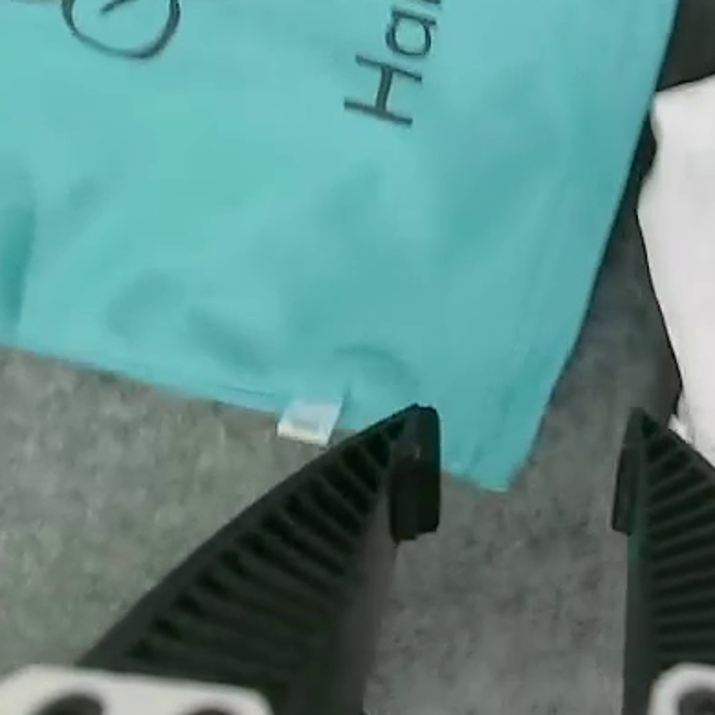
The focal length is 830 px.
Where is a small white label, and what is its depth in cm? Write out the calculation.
Pixel: (310, 420)
Endpoints: (285, 411), (336, 425)
Size in pixels = √((336 - 285)² + (425 - 411)²) = 53 px
True size ≈ 1.5 cm
Depth = focal length · true size / size in pixels = 830 · 1.5 / 53 = 23.5 cm
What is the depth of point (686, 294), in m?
0.221
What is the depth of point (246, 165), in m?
0.232
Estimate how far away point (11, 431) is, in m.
0.245
